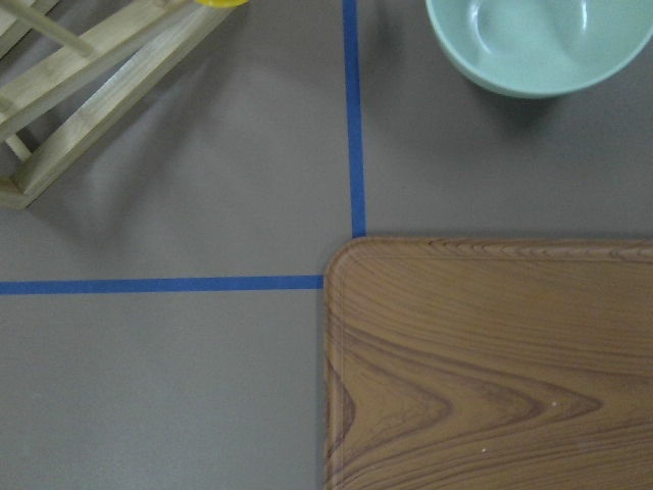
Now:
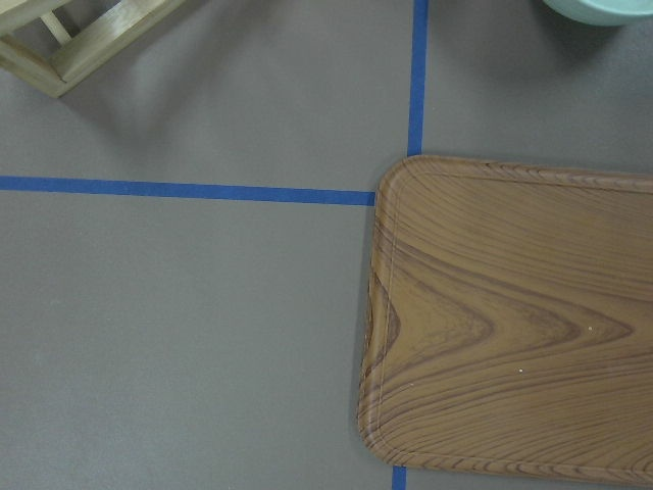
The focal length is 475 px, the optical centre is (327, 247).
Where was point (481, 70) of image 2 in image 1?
[420, 146]
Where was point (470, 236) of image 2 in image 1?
[419, 316]
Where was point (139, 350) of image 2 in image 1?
[113, 441]
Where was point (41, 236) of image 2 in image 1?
[19, 338]
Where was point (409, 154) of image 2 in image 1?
[354, 236]
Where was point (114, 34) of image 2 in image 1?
[66, 148]
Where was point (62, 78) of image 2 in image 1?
[24, 192]
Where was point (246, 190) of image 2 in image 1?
[200, 282]
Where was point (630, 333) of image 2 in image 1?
[597, 407]
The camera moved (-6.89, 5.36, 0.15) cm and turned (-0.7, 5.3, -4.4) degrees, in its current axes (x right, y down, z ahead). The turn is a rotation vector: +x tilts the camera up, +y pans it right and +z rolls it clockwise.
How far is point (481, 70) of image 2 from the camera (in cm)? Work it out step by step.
Same point in image 1: (420, 146)
Lens distortion: small
Corrected for the turn = (420, 146) rotated by (0.7, -5.3, 4.4) degrees = (383, 147)
Disparity in x = 383 - 481 = -98 px
Pixels from centre = 383 - 327 = 56 px
Depth = (focal length · move right - pixels from centre · move ahead) / disparity = (475 · (-6.89) - 56 · 0.15) / (-98) = (-3272.75 - 8.4) / (-98) = -3281.15 / (-98) = 33.5 cm
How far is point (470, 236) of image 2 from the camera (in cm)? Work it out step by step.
Same point in image 1: (419, 316)
Lens distortion: small
Corrected for the turn = (419, 316) rotated by (0.7, -5.3, 4.4) degrees = (369, 314)
Disparity in x = 369 - 470 = -101 px
Pixels from centre = 369 - 327 = 42 px
Depth = (focal length · move right - pixels from centre · move ahead) / disparity = (475 · (-6.89) - 42 · 0.15) / (-101) = (-3272.75 - 6.3) / (-101) = -3279.05 / (-101) = 32.5 cm
